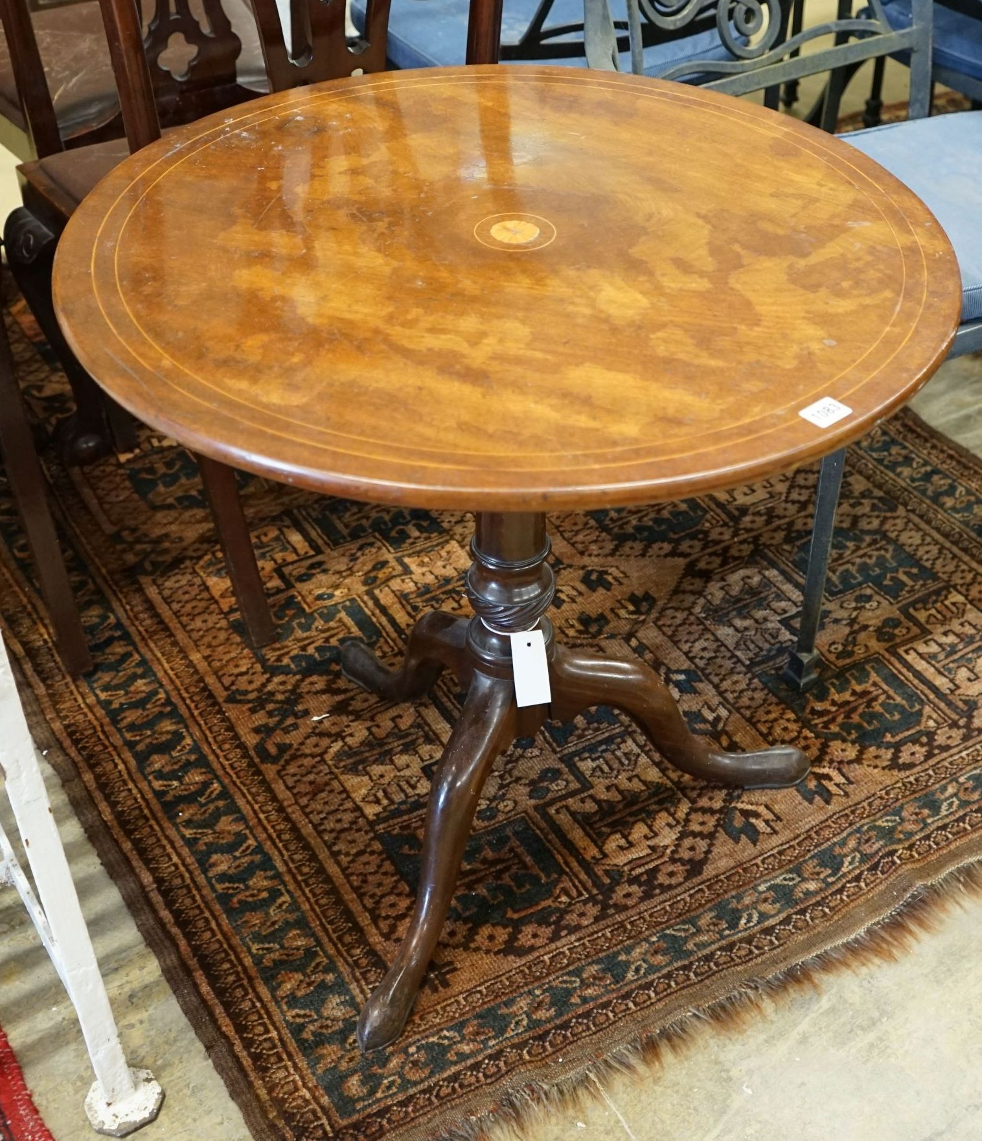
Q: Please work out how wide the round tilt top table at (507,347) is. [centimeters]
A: 84.8cm.
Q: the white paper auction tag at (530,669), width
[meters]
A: 0.035m.
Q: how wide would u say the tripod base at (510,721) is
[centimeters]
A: 55.1cm.
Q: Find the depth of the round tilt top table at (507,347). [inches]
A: 61.4in.
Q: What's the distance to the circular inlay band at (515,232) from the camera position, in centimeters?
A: 170.3cm.
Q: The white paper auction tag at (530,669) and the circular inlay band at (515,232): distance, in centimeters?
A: 41.6cm.
